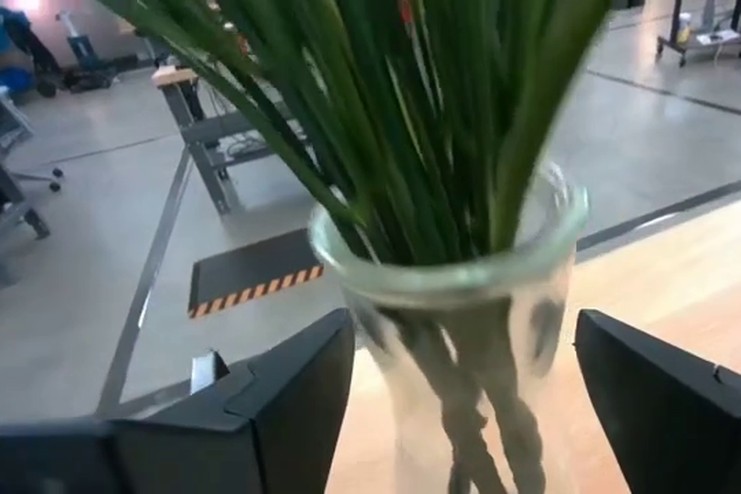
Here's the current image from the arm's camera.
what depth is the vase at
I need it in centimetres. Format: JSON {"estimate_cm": 9.8}
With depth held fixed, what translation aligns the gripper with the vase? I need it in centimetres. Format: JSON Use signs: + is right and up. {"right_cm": -0.3, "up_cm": 0.7}
